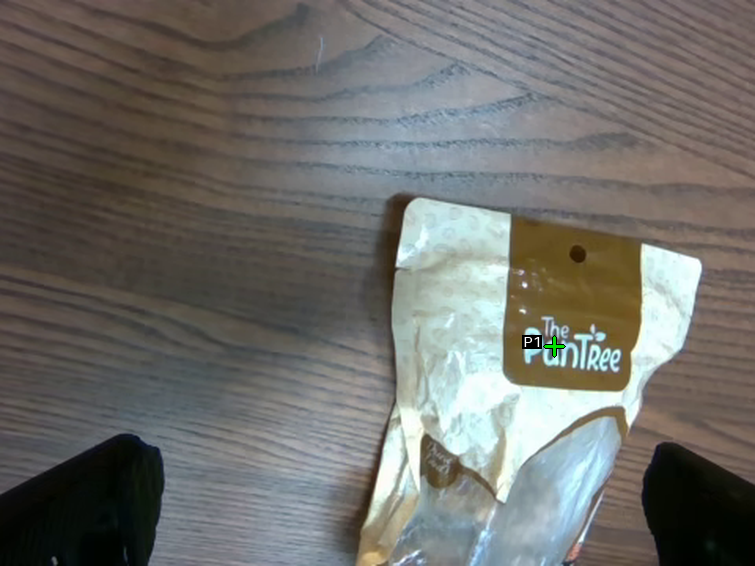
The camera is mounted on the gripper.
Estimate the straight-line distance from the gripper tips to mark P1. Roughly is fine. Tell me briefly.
Distance from the fingertips to mark P1: 5 inches.
